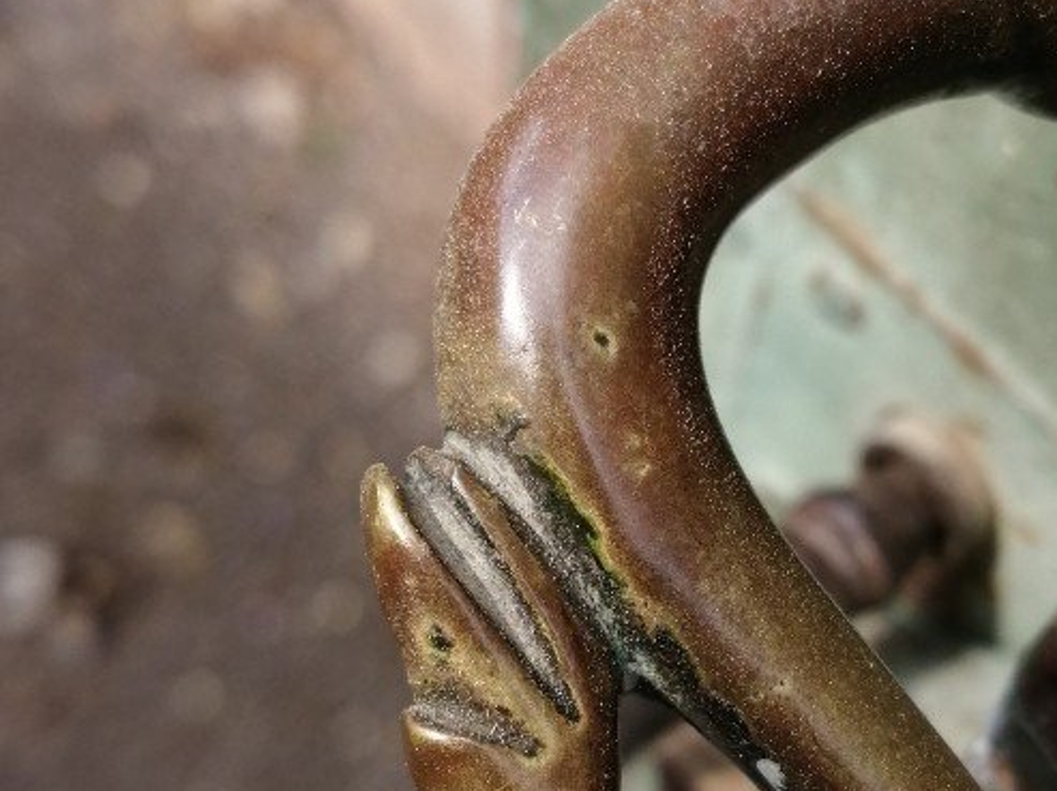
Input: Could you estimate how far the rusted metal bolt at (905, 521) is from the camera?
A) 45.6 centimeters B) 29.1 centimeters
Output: B
